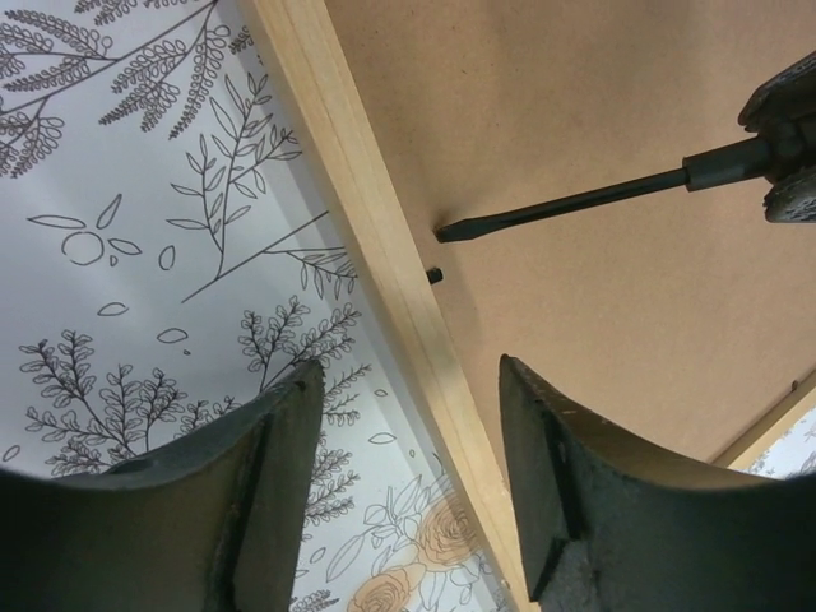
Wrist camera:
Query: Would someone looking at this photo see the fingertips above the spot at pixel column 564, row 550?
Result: yes
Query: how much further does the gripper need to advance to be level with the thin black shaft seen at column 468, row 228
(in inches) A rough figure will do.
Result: 1 in
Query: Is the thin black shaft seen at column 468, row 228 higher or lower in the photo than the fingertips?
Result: higher
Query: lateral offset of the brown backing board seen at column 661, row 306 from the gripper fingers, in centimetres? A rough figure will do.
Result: 11 cm to the right
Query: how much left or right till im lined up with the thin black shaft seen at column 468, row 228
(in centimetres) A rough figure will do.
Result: 2 cm to the right
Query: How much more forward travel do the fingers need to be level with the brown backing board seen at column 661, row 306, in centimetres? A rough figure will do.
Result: 6 cm
